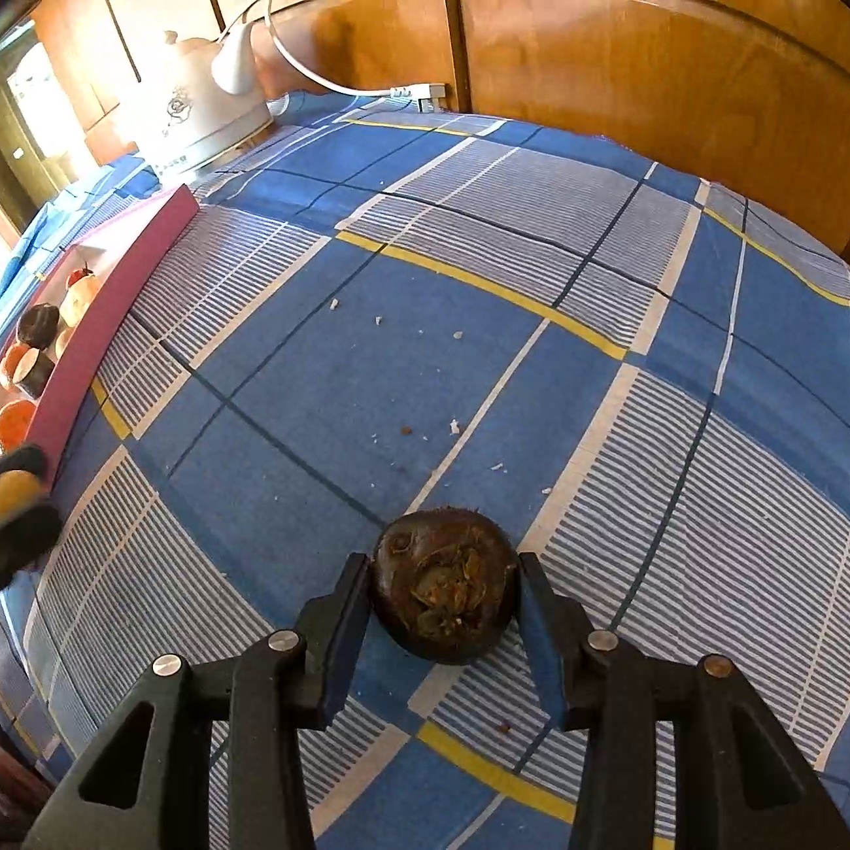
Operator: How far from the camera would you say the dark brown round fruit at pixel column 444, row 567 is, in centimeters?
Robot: 10.1 centimeters
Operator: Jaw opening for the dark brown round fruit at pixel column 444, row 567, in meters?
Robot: 0.039 meters
